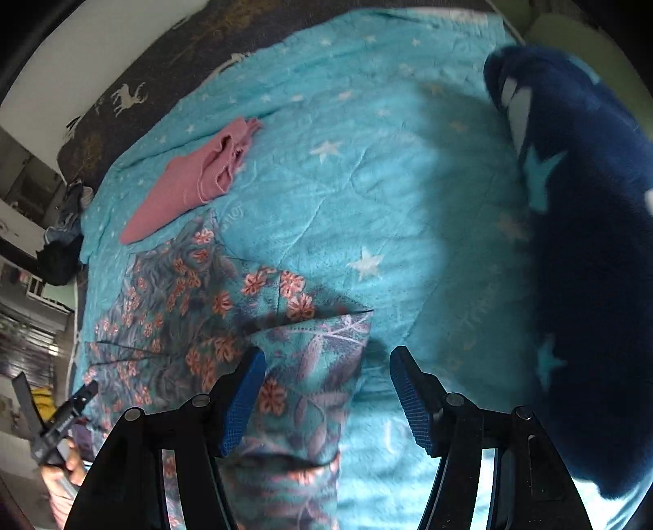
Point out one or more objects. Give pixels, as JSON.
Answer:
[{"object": "dark blue plush blanket", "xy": [579, 265]}]

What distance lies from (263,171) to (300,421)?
21.5 cm

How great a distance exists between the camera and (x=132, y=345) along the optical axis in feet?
0.690

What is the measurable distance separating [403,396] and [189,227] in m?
0.222

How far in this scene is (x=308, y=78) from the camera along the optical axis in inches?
14.73

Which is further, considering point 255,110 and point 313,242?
point 255,110

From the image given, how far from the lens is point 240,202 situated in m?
0.212

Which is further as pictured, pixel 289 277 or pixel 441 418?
pixel 289 277

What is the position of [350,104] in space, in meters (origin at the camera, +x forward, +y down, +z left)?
(0.225, -0.199, -0.023)

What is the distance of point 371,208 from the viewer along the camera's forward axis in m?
0.161

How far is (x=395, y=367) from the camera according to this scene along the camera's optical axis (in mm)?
108

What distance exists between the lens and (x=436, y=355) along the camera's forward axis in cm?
11.6

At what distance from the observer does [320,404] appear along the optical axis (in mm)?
110

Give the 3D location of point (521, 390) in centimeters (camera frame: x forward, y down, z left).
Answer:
(9.2, 5.2, -9.7)

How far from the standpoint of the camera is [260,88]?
0.392m

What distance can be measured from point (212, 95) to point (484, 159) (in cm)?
60.7

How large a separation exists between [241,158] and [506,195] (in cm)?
25.5
